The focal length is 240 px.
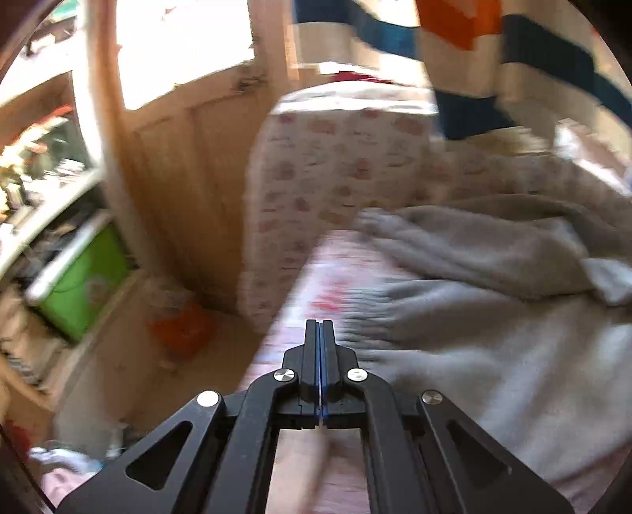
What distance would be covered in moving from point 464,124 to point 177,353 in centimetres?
118.4

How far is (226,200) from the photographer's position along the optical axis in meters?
0.709

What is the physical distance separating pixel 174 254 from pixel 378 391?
112.3 cm

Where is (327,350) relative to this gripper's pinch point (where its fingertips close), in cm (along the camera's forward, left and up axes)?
(-3.7, -0.5, 0.0)

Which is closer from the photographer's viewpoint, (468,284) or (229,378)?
(468,284)

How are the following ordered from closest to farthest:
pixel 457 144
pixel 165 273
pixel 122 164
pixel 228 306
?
1. pixel 457 144
2. pixel 122 164
3. pixel 165 273
4. pixel 228 306

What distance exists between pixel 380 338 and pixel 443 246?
0.116 meters

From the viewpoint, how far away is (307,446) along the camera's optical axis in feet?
0.403

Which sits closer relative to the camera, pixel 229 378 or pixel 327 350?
pixel 327 350

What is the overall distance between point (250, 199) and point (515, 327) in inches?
17.70

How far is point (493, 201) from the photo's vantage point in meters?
0.296

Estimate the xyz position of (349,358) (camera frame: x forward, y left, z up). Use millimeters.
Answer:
(92, -14, -38)

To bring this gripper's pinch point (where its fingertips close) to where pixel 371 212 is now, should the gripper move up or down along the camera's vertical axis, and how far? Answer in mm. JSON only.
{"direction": "up", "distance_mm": 95}

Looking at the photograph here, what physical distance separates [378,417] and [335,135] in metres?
0.363

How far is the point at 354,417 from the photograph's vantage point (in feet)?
0.216

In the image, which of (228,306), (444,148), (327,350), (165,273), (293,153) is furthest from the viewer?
(228,306)

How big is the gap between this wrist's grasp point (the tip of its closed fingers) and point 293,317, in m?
0.090

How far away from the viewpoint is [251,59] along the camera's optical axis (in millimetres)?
402

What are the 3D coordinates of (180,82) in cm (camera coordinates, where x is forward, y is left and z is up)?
(47.0, 38.4, 51.9)

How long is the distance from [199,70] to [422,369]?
30.36 inches

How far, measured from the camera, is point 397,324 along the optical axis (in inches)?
6.84

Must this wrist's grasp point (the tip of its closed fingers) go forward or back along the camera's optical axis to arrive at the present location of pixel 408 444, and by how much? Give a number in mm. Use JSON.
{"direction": "back", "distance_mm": 84}

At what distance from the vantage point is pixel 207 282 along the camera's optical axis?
1.022 metres

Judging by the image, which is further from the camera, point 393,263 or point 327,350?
point 393,263

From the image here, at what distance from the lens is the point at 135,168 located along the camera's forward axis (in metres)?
0.706

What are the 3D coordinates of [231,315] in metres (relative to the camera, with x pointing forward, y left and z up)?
(1.102, 0.401, -0.247)

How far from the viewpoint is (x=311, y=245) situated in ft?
1.598
